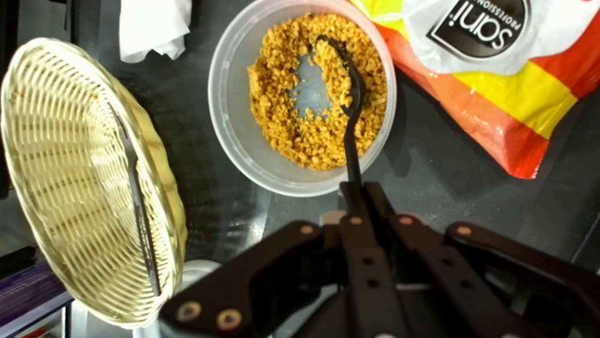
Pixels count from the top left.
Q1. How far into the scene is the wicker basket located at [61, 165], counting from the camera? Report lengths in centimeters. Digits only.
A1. 31.9

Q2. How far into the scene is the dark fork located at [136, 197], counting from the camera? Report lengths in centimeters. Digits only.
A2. 29.0

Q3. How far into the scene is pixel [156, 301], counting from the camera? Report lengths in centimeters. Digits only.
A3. 28.3

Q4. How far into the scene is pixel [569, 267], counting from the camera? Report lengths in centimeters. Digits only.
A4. 10.1

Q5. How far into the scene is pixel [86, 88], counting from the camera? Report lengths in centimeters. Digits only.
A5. 30.4

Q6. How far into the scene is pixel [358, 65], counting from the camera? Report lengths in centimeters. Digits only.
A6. 20.7

